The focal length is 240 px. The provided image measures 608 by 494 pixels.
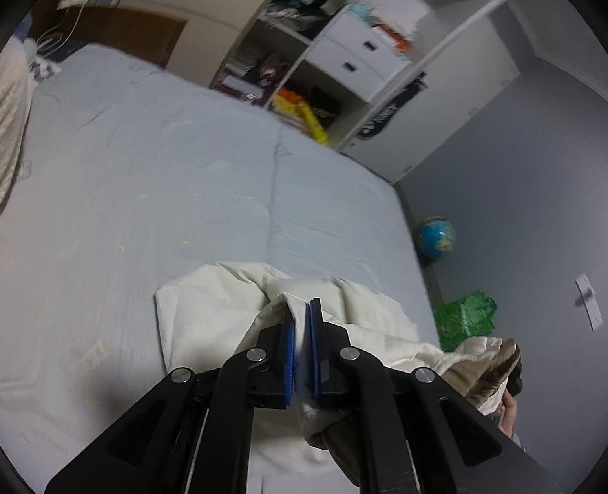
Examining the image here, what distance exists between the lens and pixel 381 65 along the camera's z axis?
1.041 m

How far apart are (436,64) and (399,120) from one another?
620 mm

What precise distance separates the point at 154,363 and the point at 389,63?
5.222 ft

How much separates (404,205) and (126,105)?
7.375 feet

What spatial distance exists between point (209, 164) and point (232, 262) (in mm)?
251

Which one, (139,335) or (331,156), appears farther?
(331,156)

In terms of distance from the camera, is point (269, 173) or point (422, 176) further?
point (422, 176)

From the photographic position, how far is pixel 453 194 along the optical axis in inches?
68.67

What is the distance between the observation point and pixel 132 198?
0.353m

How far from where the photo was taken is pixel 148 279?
1.020 ft

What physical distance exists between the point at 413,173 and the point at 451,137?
568 mm

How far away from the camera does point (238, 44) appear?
3.165ft

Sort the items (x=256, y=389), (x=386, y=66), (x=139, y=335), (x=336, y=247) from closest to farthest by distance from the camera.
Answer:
(x=256, y=389) < (x=139, y=335) < (x=336, y=247) < (x=386, y=66)

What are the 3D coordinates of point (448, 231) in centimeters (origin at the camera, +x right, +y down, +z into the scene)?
(97.8, -10.6, 143.2)

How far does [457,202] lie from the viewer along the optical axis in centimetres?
170.2

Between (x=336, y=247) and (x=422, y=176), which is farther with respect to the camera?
(x=422, y=176)

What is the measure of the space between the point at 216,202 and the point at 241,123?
14.21 inches

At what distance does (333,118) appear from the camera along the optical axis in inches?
62.49

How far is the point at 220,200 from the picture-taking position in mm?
477

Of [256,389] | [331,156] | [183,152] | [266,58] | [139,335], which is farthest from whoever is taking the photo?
[266,58]

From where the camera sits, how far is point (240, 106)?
2.374 feet

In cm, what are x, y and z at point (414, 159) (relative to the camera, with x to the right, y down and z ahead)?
(108.5, -85.9, 209.4)

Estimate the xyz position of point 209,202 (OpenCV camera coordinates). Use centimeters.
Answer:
(-19.1, -8.9, 45.5)
